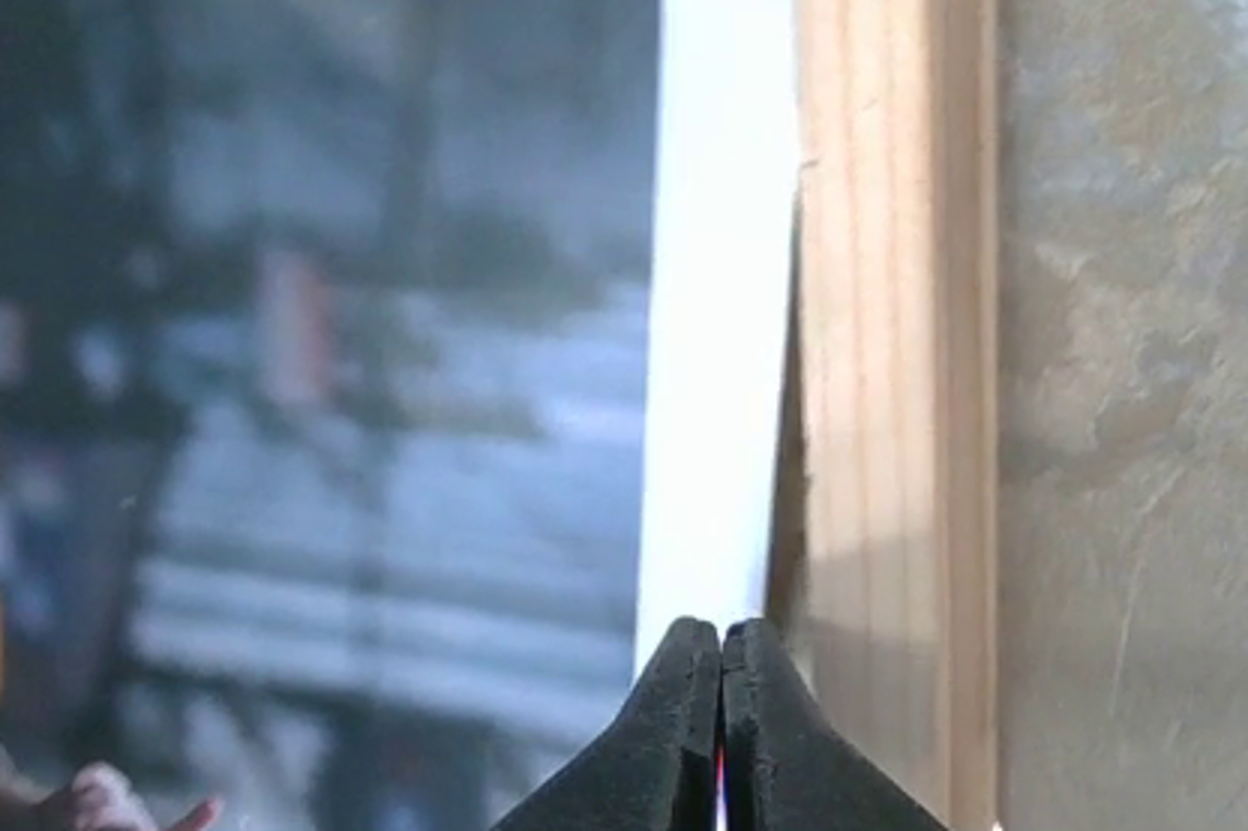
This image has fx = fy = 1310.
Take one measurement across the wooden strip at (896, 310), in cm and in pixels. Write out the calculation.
True span ~ 2.2 cm
Edges: (803, 311), (995, 309)
Apparent span = sqrt((995 - 803)**2 + (311 - 309)**2) = 192 px
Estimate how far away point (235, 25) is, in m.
0.17
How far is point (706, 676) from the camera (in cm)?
12.2
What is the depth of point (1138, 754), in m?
0.16
